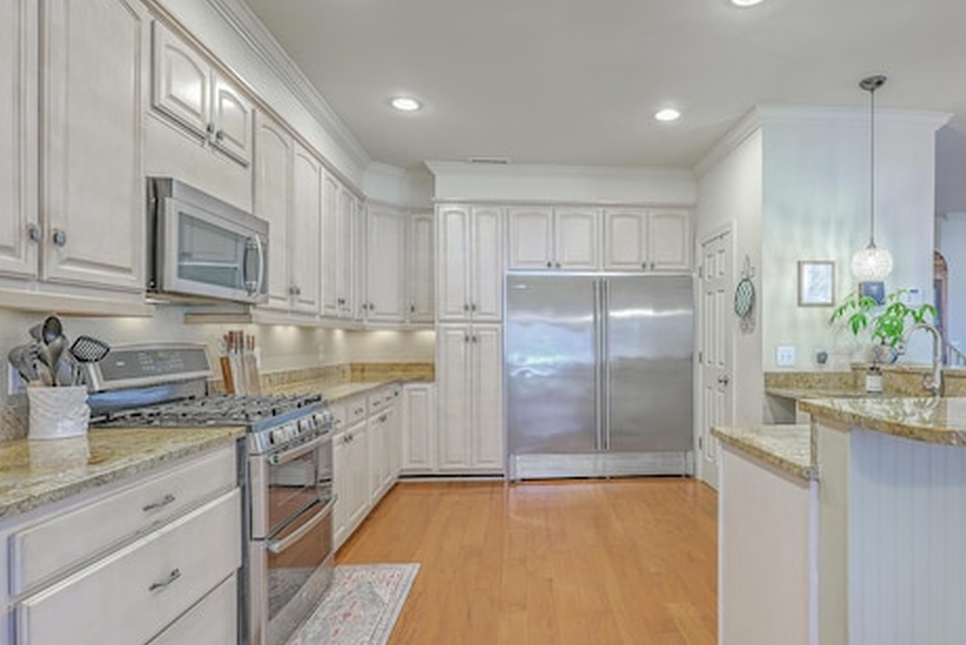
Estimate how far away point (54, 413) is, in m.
1.565
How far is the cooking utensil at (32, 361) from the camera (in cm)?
158.3
